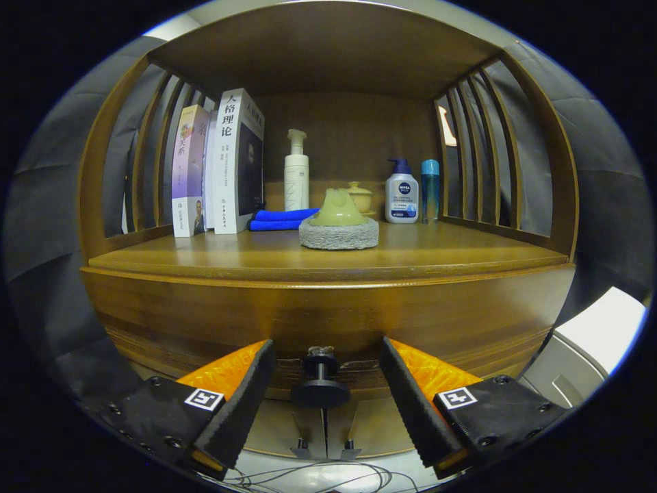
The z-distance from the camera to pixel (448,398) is 2.3 inches.
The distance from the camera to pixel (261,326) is 5.4 inches.
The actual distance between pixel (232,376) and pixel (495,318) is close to 7.8 inches.
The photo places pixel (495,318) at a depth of 5.5 inches.
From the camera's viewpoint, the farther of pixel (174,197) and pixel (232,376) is pixel (174,197).
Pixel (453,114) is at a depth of 13.6 inches.
